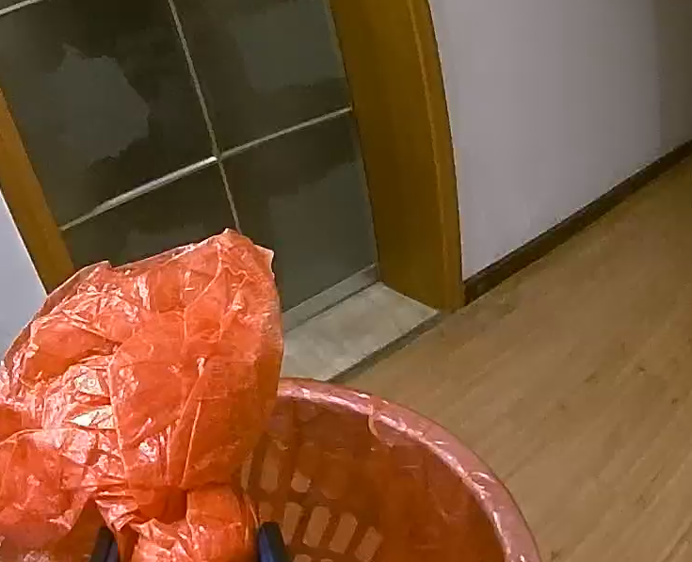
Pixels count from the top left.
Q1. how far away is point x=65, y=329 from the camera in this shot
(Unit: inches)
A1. 4.9 inches

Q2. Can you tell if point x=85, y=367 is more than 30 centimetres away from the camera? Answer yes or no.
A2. no

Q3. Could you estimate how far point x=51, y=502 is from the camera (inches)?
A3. 4.1 inches

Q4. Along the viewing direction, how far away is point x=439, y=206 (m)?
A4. 1.505 metres

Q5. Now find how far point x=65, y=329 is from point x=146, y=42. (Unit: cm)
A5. 125.7 centimetres

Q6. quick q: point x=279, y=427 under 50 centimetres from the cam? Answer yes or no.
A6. yes

